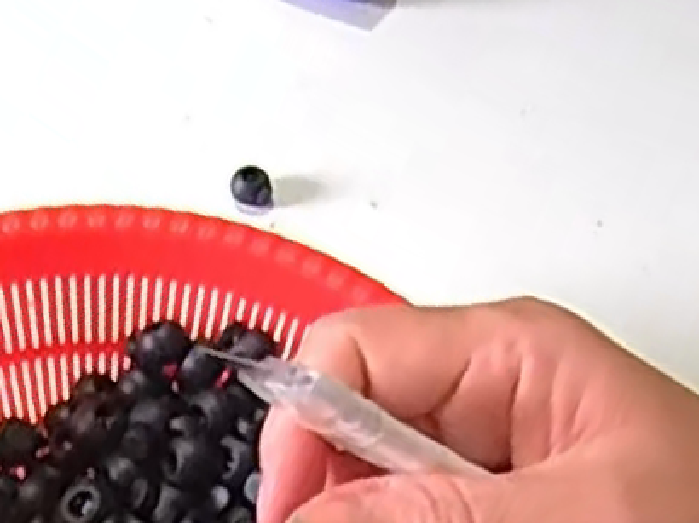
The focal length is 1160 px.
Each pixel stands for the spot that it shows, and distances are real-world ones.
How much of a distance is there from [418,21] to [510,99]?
0.188 ft

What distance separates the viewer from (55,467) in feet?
1.098

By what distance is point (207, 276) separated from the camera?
33.5 cm

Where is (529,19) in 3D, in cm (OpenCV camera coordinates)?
(8.2, -11.1, 54.1)

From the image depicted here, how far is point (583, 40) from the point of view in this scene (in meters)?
0.543

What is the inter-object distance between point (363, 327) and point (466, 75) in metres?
0.311

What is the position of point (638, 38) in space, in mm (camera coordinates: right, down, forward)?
(133, -104, 551)

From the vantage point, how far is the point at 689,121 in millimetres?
529

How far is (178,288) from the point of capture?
0.342 meters

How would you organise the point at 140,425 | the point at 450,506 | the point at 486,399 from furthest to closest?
1. the point at 140,425
2. the point at 486,399
3. the point at 450,506

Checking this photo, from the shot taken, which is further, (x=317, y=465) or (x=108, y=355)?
(x=108, y=355)

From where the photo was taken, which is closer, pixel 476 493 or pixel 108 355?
pixel 476 493

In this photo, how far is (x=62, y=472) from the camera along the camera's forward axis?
0.331 metres

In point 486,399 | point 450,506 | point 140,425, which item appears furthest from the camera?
point 140,425

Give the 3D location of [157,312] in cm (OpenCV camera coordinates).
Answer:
(-5.7, 1.5, 34.4)

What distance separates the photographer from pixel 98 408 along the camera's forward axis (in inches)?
13.10

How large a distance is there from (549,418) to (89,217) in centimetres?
15.5

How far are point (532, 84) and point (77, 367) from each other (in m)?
0.261

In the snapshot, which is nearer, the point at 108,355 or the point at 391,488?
the point at 391,488

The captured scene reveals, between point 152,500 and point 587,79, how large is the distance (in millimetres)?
304

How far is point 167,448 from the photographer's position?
325 mm

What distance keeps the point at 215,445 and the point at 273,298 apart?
0.147 ft

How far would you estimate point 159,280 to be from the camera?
0.338 m
